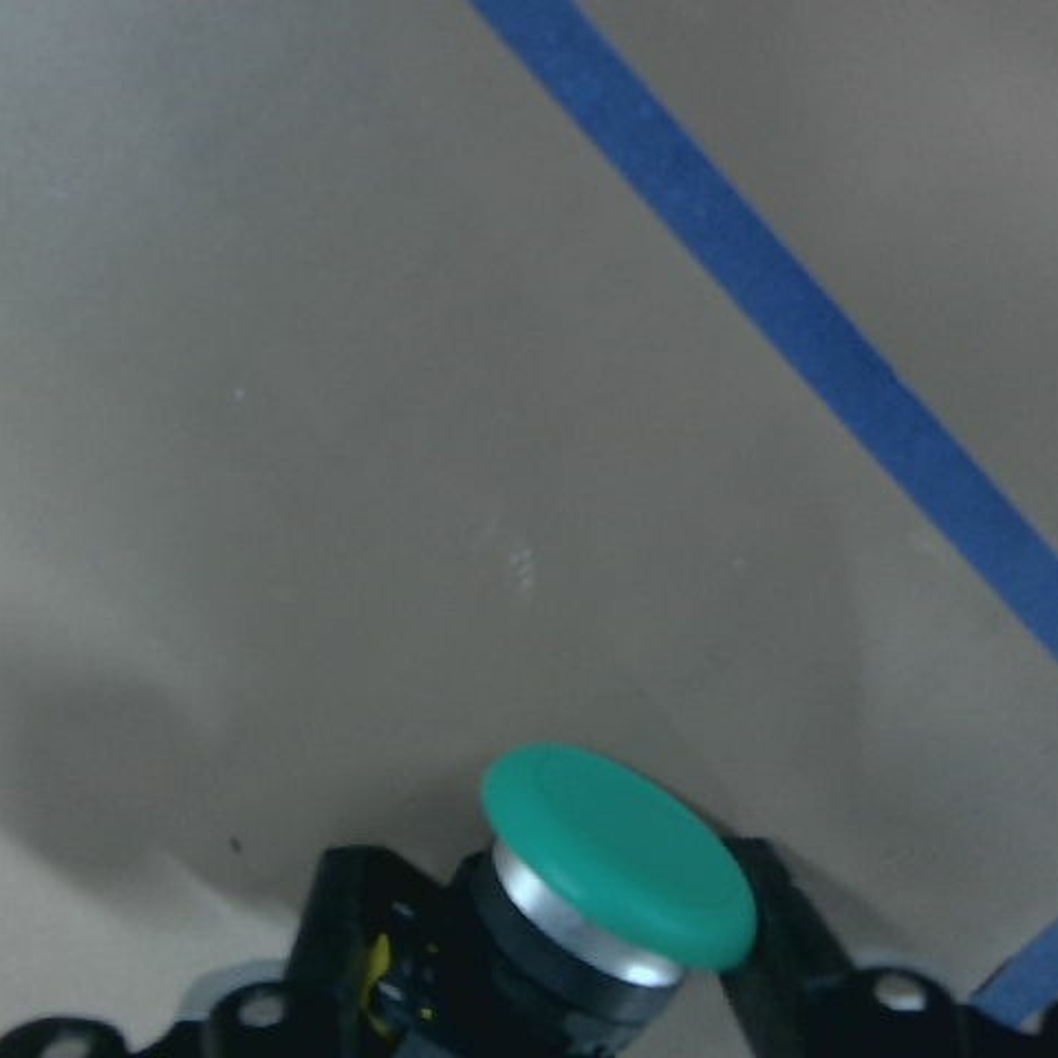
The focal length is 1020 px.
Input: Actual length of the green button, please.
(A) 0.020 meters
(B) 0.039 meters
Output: (B)
